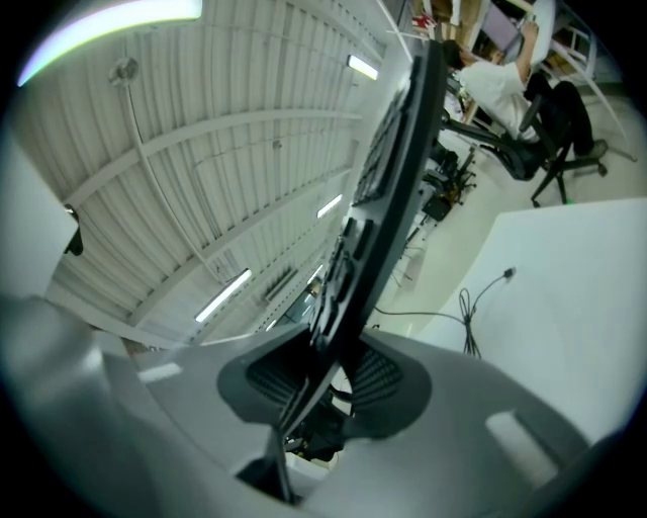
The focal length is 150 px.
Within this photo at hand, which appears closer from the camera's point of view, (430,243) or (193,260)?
(193,260)

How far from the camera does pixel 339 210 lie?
16.593 ft

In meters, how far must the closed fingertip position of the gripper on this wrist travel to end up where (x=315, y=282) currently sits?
5.193

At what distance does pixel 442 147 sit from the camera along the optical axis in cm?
212.5

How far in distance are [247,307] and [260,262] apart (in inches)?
53.40

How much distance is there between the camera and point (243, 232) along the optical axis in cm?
206.8

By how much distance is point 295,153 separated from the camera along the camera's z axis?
7.455 feet

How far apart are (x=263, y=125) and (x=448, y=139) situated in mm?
3272

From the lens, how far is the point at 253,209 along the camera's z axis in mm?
2240

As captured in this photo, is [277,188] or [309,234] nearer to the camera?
[277,188]

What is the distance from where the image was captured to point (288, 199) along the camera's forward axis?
2.677 meters

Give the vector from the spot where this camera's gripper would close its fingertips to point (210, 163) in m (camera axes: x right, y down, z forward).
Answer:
(-1.236, -1.016, 1.166)

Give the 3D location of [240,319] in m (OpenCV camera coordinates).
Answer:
(-2.239, 1.732, 3.482)

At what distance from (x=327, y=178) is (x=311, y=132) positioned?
48.82 inches

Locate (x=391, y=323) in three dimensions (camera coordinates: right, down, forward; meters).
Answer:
(1.103, 1.187, 2.317)

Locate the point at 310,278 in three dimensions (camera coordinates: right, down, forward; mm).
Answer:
(-516, 880, 5090)

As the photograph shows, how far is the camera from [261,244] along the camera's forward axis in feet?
9.623

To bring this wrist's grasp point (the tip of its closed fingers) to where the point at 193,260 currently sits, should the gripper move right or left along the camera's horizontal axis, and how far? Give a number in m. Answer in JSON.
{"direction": "left", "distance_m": 1.743}

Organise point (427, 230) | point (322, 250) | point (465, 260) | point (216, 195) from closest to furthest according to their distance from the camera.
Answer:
point (465, 260)
point (216, 195)
point (427, 230)
point (322, 250)

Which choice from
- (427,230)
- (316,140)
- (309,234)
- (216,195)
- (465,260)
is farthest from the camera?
(309,234)

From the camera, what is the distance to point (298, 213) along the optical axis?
11.506ft

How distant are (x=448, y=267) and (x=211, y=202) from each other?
306.1cm

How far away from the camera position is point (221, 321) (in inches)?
105.52

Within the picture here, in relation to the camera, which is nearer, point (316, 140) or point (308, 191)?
point (316, 140)

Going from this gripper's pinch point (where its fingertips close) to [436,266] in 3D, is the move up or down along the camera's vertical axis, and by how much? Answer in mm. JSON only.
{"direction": "down", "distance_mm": 153}

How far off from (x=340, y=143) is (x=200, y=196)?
123.50 inches

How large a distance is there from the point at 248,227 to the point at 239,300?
6.073 ft
